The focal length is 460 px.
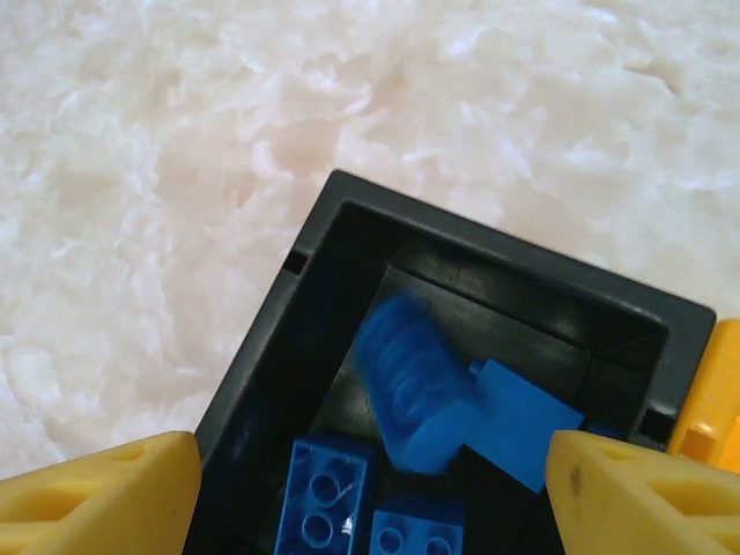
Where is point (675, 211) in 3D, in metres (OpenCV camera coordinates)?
(0.136, -0.032, 0.200)

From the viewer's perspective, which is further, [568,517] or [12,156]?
[12,156]

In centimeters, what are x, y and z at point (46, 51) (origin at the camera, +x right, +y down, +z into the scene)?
(-22.8, -16.3, 31.7)

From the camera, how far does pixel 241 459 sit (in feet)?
0.517

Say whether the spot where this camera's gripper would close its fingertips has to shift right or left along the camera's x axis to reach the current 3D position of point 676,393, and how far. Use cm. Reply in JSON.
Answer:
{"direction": "right", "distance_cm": 7.9}

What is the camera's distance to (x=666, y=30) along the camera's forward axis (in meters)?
0.219

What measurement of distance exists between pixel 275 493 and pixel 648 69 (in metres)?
0.263

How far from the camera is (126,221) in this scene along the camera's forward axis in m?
0.267

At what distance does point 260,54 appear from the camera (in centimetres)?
27.3

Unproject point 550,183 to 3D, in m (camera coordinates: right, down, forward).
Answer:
(0.086, -0.047, 0.215)

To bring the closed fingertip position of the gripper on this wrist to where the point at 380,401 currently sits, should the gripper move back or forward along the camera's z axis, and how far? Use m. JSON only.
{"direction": "forward", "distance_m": 0.073}

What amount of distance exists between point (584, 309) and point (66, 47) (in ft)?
1.214

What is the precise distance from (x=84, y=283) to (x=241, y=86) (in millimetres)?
149

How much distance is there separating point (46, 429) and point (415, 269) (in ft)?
0.722

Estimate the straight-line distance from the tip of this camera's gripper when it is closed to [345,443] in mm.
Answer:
108

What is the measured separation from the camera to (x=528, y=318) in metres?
0.190

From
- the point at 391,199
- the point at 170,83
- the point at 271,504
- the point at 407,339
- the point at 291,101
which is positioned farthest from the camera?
the point at 170,83

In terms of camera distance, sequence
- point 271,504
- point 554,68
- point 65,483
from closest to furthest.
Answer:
1. point 65,483
2. point 271,504
3. point 554,68

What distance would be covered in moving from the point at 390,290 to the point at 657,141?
0.142 meters

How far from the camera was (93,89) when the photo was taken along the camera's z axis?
29.8cm

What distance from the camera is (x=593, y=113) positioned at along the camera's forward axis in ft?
0.716

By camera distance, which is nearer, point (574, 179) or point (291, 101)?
point (574, 179)

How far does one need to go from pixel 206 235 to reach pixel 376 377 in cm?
13.8

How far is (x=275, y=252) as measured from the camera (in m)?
0.240

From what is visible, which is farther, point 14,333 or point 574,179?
point 14,333

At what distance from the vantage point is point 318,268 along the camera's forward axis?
15.3 centimetres

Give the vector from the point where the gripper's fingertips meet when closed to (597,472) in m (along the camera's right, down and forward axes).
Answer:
(0.037, -0.004, -0.019)
